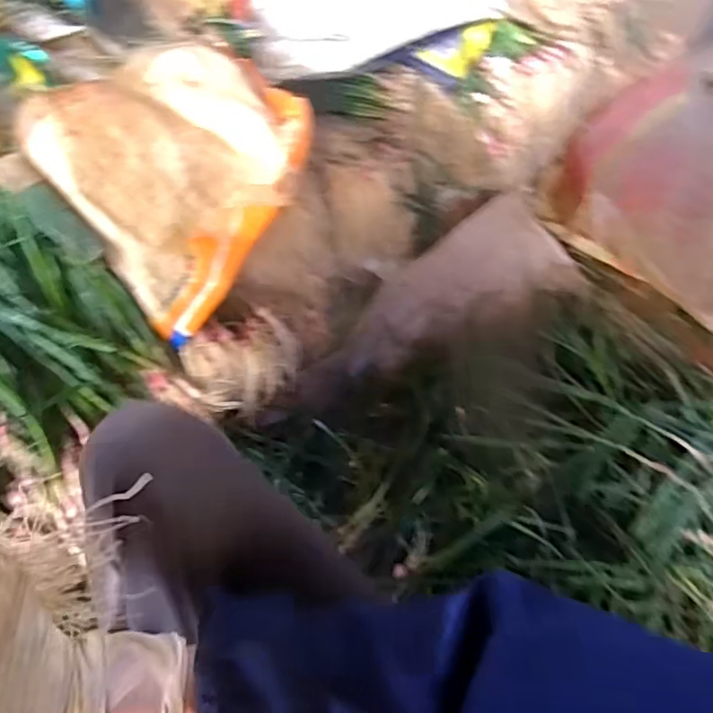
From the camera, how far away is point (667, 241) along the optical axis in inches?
48.30

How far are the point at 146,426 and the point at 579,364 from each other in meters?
0.765

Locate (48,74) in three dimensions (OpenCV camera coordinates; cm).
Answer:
(-77.7, -71.3, 133.0)

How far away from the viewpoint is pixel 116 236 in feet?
2.454

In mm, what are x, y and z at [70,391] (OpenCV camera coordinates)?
(-371, 45, 711)

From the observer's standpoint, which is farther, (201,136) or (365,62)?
(365,62)

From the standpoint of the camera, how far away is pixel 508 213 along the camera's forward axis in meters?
1.137

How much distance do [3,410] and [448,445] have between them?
60.2 centimetres

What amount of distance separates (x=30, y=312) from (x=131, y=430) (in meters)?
0.459

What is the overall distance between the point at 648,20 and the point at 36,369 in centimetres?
131.5

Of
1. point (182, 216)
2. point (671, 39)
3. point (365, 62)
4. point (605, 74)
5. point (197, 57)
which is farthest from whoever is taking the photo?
point (671, 39)

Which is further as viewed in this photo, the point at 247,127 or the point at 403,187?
the point at 403,187

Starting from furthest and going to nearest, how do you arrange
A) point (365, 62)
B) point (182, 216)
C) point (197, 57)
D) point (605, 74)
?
point (605, 74) → point (365, 62) → point (197, 57) → point (182, 216)

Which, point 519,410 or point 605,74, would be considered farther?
point 605,74

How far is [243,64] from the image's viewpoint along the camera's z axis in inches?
33.84

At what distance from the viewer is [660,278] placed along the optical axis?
1.183 metres

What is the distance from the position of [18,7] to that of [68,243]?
1.365 m

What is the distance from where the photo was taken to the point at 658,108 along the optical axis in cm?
135.5

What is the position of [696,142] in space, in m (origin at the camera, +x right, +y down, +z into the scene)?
(0.795, -0.514, 1.453)

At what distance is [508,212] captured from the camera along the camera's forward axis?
1.138 metres

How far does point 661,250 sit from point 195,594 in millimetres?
1146

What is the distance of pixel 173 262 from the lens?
2.441 ft

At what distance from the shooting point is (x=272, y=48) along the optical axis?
903mm
